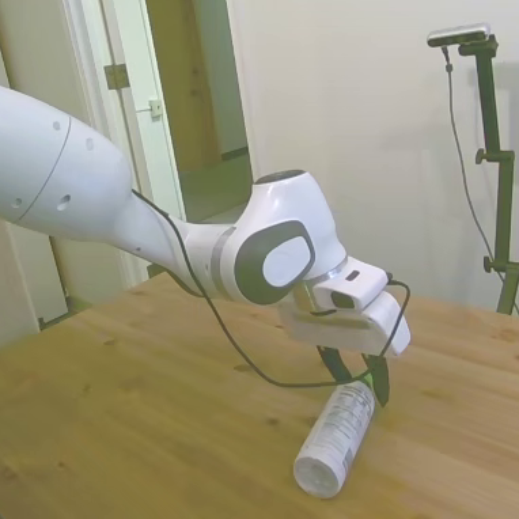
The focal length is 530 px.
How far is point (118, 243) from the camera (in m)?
0.597
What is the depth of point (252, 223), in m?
0.605
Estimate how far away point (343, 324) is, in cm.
69.0
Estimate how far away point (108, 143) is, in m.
0.487
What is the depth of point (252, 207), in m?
0.626
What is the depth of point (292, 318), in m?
0.756
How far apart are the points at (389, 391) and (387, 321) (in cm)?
14.2
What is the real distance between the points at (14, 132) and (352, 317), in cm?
43.8
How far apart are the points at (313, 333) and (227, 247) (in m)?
0.221
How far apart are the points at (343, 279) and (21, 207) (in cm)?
37.2
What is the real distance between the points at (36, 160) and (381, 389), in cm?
51.3
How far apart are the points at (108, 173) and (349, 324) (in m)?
0.367
